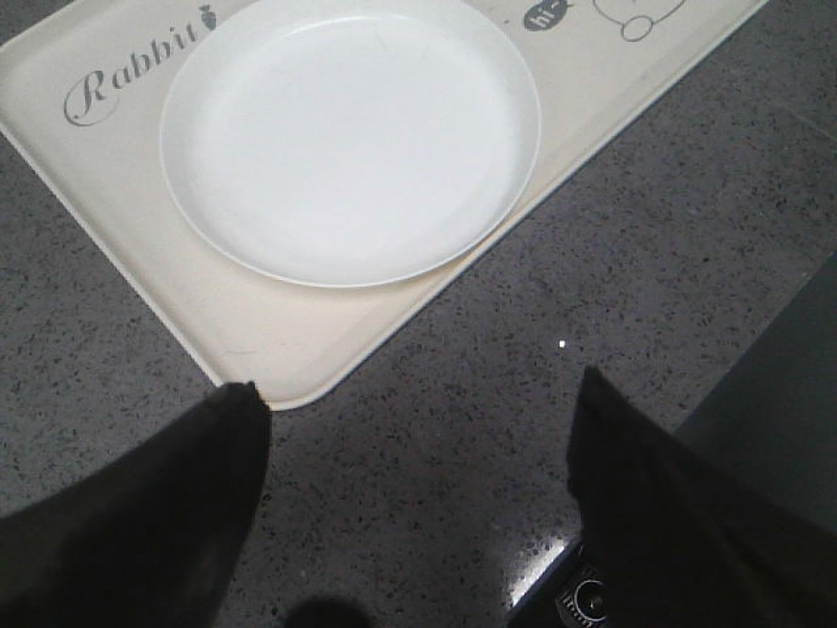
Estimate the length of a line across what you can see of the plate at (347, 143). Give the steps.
True size ~ 18.3 cm
Opposite edges: (160, 143), (538, 143)
Size in pixels = 538 - 160 = 378 px
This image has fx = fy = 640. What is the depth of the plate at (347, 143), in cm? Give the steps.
Depth = focal length * true size / size in pixels = 640 * 18.3 / 378 = 31.0 cm
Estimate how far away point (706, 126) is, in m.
0.334
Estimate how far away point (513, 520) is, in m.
0.256
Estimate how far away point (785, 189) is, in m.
0.318
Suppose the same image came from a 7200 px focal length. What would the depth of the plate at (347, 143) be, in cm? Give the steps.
Depth = focal length * true size / size in pixels = 7200 * 18.3 / 378 = 348.6 cm
